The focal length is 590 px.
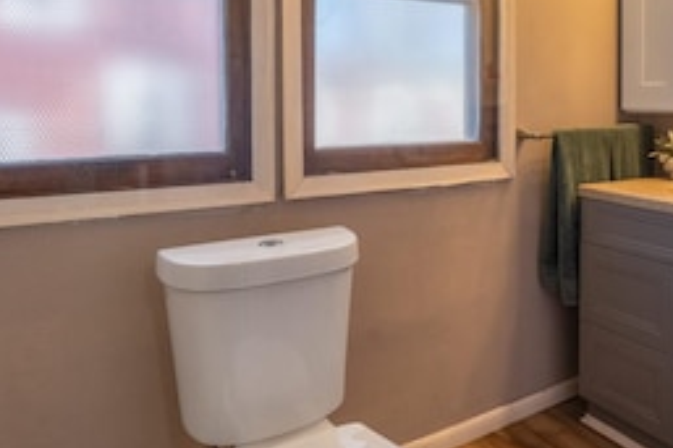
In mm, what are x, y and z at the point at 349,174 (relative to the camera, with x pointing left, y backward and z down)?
(-57, -1787, -166)

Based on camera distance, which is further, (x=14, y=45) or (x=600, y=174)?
(x=600, y=174)

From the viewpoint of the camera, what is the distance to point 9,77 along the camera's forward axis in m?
1.44

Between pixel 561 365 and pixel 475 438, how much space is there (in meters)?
0.45

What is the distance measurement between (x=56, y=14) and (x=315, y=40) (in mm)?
648

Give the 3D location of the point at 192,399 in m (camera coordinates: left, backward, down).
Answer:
(0.30, -1.49, 0.37)

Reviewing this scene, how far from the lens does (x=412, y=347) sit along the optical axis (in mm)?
1970

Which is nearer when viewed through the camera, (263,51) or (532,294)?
(263,51)

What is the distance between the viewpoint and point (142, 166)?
158cm

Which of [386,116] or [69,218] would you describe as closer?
[69,218]

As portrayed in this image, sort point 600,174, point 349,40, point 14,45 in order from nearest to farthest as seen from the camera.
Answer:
point 14,45, point 349,40, point 600,174

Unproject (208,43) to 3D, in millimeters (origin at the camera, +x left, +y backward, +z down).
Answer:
(331, -1598, -502)

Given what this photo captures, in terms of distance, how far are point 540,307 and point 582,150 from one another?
61cm

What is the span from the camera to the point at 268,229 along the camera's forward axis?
170cm

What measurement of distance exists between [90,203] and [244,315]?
46 centimetres

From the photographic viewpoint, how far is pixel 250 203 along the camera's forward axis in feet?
5.45

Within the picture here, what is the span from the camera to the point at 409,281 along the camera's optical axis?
75.7 inches

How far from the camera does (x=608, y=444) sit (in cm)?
207

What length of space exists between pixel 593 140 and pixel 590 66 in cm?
31

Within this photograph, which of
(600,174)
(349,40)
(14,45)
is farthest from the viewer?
(600,174)

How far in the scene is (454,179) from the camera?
1914mm

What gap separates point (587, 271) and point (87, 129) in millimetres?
1629

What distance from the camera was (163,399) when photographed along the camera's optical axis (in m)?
1.69
